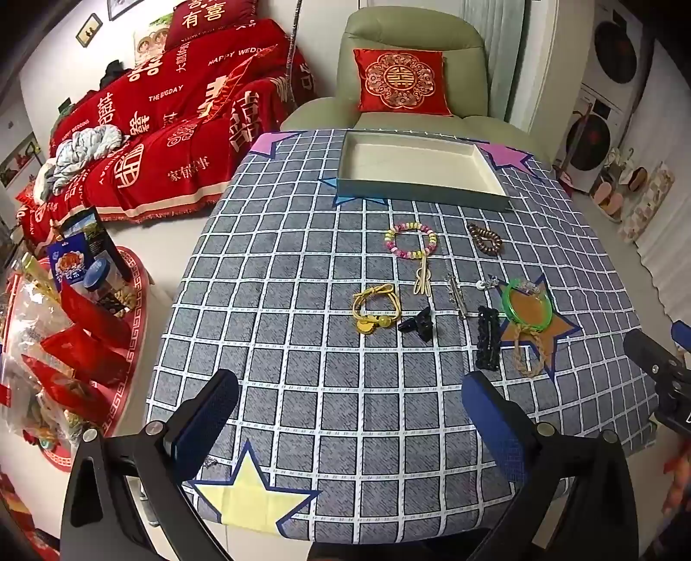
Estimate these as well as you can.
Find the depth of the red-covered sofa at (173,130). Measure in cm. No need to be exact. Answer in a sentence.
Answer:
The depth is 92 centimeters.
Find the depth of the empty white tray at (421,166). Measure in cm. No need to be exact. Answer in a sentence.
Answer:
The depth is 46 centimeters.
Find the depth of the black hair clip at (488,338). Measure in cm. No need to be exact. Answer in a sentence.
Answer:
The depth is 26 centimeters.
Find the depth of the green armchair at (410,74). Measure in cm. No need to be exact. Answer in a sentence.
Answer:
The depth is 84 centimeters.
